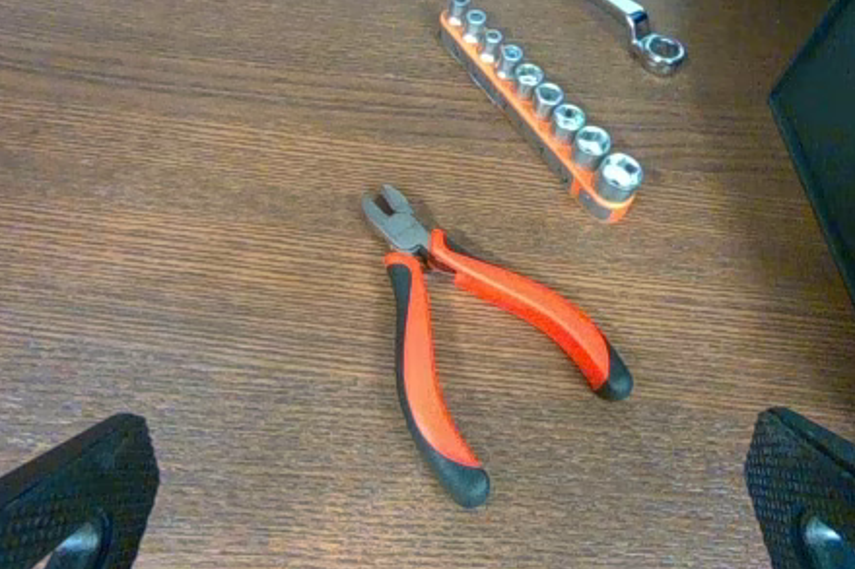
With respect to the fingers, the pliers is located on the left.
I can touch the silver wrench with my fingertips by moving 94 mm right, 15 mm up and 224 mm forward.
Only counting the approach direction, the pliers is forward of the fingertip plane by 119 mm.
